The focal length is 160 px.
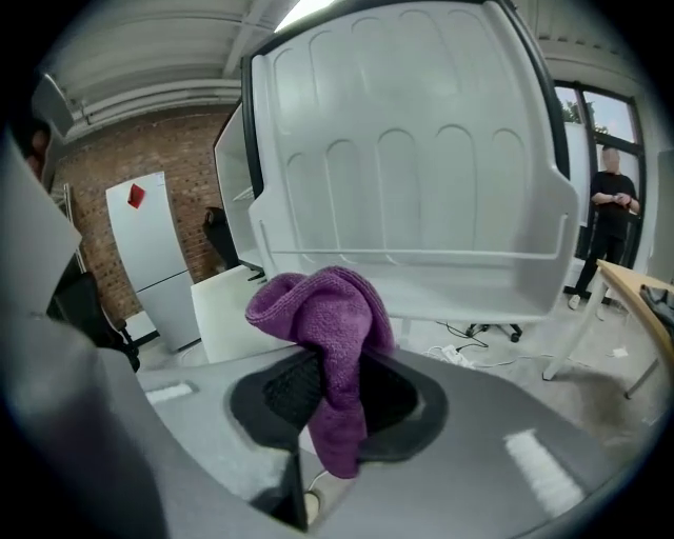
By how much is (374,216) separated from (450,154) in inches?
4.04

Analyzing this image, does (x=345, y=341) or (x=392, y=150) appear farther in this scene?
(x=392, y=150)

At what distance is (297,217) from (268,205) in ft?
0.139

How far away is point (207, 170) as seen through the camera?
49.22 inches

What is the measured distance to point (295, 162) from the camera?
0.179m

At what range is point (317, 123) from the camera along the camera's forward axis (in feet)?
0.491

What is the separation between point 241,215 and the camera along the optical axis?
48.9 cm

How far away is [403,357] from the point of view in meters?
0.076

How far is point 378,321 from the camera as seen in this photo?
90mm

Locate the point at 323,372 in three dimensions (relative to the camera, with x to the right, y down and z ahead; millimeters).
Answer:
(-10, 64, 86)

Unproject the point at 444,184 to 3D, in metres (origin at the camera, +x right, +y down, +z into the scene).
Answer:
(0.103, -0.081, 0.130)

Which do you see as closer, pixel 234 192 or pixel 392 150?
pixel 392 150

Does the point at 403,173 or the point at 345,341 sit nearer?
the point at 345,341

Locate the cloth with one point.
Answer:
[326, 326]

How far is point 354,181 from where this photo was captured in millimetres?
165

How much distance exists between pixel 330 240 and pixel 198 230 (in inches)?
75.23

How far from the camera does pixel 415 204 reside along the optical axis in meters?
0.149

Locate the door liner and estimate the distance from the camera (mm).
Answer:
(422, 159), 129 mm

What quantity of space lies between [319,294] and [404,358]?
0.059 metres
